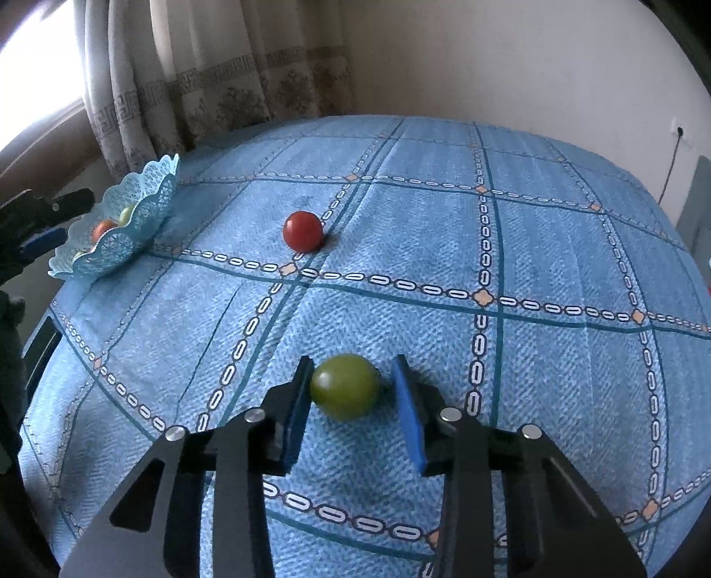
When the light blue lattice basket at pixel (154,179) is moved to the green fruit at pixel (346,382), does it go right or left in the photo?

right

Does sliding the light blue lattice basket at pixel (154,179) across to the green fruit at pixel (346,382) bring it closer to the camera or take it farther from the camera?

closer

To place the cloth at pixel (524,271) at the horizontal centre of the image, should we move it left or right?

left

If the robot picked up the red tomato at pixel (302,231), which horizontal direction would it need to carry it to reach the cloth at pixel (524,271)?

right

